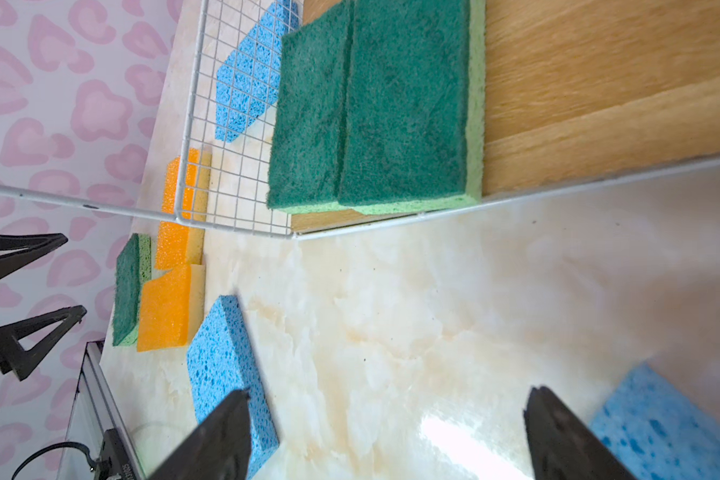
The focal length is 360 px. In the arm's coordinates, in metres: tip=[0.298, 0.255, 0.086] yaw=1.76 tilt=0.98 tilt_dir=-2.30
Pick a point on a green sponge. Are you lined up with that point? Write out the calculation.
Green sponge: pixel (415, 90)
Going straight down, the gripper lands at: (509, 369)
Offset right in the image ≈ -0.018 m
Offset up in the image ≈ 0.113 m
Image right, in the arm's axes = (cos(yaw), sin(yaw)) = (cos(1.76), sin(1.76)) = (-0.188, 0.982)
Image up, in the arm's axes = (-sin(yaw), cos(yaw)) = (-0.982, -0.188)
Move = offset right × image right + offset up × image up = -0.018 × (-0.188, 0.982) + 0.113 × (-0.982, -0.188) = (-0.108, -0.039) m
Goal = tip + move = (0.298, 0.255) + (-0.108, -0.039) = (0.190, 0.216) m
Length of the move = √((-0.108)² + (-0.039)²) = 0.115 m
Lined up (within 0.02 m)? 0.115 ≥ 0.02, so no
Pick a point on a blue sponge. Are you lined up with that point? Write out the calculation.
Blue sponge: pixel (222, 364)
Going straight down, the gripper lands at: (509, 369)
Offset right in the image ≈ -0.222 m
Offset up in the image ≈ -0.016 m
Image right, in the arm's axes = (cos(yaw), sin(yaw)) = (cos(1.76), sin(1.76)) = (-0.188, 0.982)
Image up, in the arm's axes = (-sin(yaw), cos(yaw)) = (-0.982, -0.188)
Move = offset right × image right + offset up × image up = -0.222 × (-0.188, 0.982) + (-0.016) × (-0.982, -0.188) = (0.057, -0.215) m
Goal = tip + move = (0.298, 0.255) + (0.057, -0.215) = (0.355, 0.040) m
Length of the move = √(0.057² + (-0.215)²) = 0.222 m
Lined up (within 0.02 m)? 0.222 ≥ 0.02, so no
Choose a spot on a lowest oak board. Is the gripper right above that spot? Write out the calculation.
Lowest oak board: pixel (695, 9)
Going straight down, the gripper lands at: (509, 369)
Offset right in the image ≈ 0.079 m
Offset up in the image ≈ 0.110 m
Image right, in the arm's axes = (cos(yaw), sin(yaw)) = (cos(1.76), sin(1.76)) = (-0.188, 0.982)
Image up, in the arm's axes = (-sin(yaw), cos(yaw)) = (-0.982, -0.188)
Move = offset right × image right + offset up × image up = 0.079 × (-0.188, 0.982) + 0.110 × (-0.982, -0.188) = (-0.123, 0.057) m
Goal = tip + move = (0.298, 0.255) + (-0.123, 0.057) = (0.175, 0.312) m
Length of the move = √((-0.123)² + 0.057²) = 0.136 m
Lined up (within 0.02 m)? 0.136 ≥ 0.02, so no
